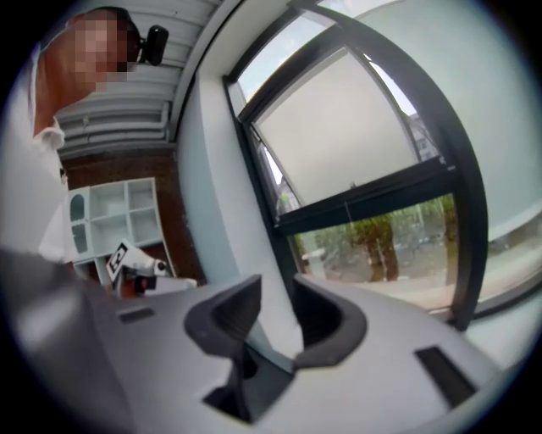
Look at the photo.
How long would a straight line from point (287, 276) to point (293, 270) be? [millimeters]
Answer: ~61 millimeters
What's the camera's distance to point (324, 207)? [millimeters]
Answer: That's 529 millimeters.
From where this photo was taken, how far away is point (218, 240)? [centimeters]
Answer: 70 centimeters, roughly.
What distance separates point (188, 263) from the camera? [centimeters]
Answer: That's 134 centimeters.
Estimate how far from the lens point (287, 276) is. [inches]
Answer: 30 inches or so.
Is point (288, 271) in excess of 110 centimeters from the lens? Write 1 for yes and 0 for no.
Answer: 0
